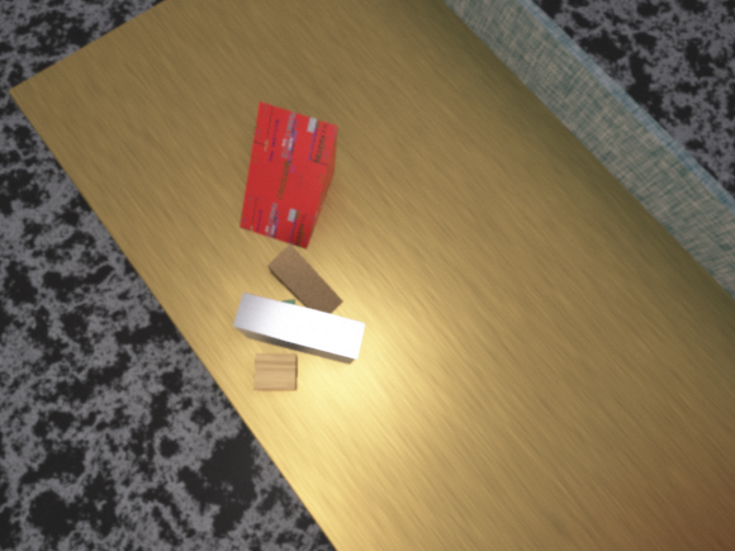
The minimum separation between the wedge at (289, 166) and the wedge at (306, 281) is 0.013 metres.
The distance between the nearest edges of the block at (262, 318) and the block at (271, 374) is 0.008 metres.
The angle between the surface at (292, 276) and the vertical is 65 deg.
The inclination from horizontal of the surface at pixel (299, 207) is 46 deg.
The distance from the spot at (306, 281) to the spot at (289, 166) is 0.171 metres.
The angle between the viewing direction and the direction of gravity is 15 deg.
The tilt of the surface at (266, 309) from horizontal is 0 deg.
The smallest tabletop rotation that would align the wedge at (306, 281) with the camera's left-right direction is 43 deg.
